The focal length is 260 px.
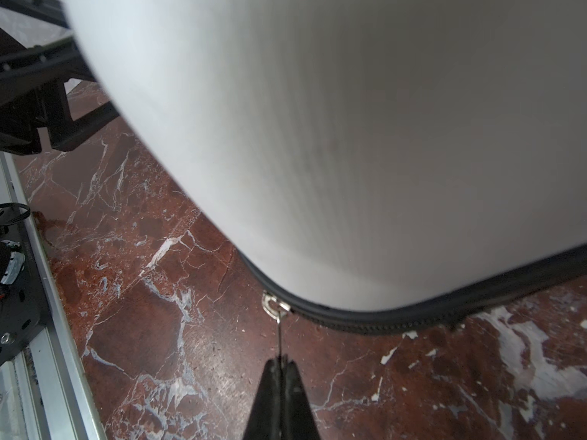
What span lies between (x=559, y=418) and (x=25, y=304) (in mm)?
439

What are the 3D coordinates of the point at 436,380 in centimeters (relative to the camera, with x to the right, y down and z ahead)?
(8.9, 9.4, 16.6)

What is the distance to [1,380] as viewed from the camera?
23.2cm

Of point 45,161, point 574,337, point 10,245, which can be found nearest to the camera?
point 574,337

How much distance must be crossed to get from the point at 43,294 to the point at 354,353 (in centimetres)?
32.4

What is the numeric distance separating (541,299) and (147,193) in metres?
0.353

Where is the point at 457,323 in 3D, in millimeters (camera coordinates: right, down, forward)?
(106, 64, 176)

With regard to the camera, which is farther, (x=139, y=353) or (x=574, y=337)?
(x=139, y=353)

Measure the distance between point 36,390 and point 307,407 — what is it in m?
0.306

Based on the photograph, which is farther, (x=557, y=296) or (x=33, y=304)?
(x=33, y=304)

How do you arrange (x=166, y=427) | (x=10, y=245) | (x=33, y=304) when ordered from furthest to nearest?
(x=10, y=245) → (x=33, y=304) → (x=166, y=427)

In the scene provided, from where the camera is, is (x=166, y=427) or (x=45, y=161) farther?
(x=45, y=161)

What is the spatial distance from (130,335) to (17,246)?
0.673 ft

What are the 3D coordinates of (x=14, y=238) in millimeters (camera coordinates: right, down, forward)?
(-348, 22, 300)

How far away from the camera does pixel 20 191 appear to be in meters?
0.352

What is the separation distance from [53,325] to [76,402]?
0.271 feet

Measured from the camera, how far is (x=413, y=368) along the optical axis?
0.171 metres

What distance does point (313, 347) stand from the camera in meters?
0.188

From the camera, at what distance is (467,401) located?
159mm

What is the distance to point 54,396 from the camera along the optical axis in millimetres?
217

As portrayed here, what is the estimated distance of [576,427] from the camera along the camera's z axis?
0.147 m

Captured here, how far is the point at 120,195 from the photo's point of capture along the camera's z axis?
0.299 metres

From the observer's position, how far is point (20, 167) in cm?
37.6
